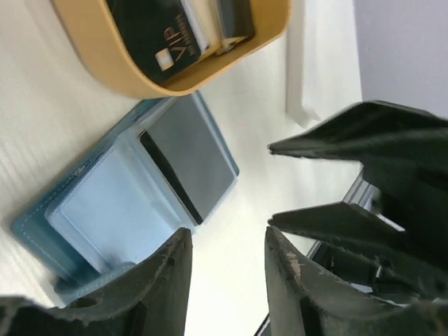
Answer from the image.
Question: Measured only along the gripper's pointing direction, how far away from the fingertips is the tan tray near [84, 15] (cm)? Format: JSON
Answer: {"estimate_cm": 8.6}

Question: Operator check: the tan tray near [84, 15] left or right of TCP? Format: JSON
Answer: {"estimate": "left"}

